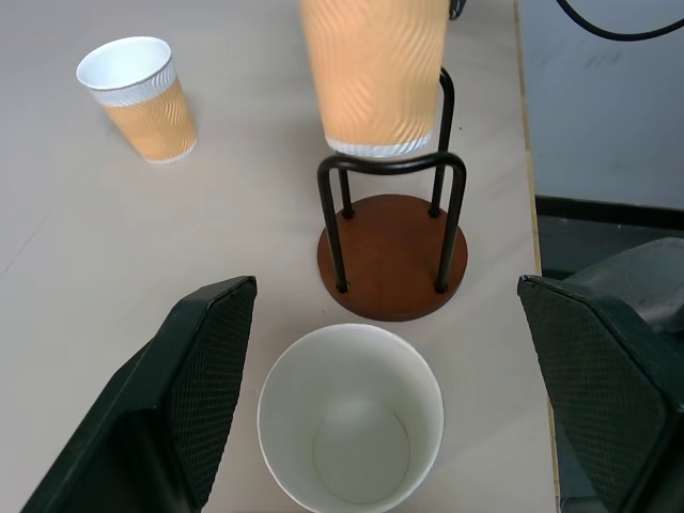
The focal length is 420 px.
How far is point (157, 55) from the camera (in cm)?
33.9
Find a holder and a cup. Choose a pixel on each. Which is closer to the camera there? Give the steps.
Holder: at (392, 280), depth ≈ 27.7 cm
Cup: at (108, 72), depth ≈ 34.1 cm
Comparison: 27.7 < 34.1
Closer: holder
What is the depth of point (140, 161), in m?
0.381
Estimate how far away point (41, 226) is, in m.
0.346
